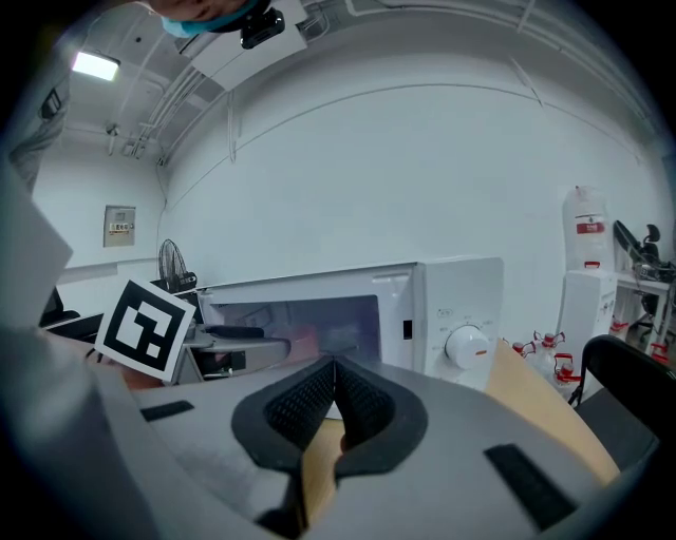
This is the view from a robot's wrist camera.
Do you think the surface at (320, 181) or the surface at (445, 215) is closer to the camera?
The surface at (445, 215).
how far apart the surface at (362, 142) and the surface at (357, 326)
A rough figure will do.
94 centimeters.
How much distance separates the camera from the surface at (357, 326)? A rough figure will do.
45 centimeters.
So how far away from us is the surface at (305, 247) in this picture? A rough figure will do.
91 centimeters.
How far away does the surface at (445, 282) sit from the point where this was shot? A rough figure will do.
12 centimeters.
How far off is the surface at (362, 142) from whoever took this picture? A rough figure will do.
74 centimeters.
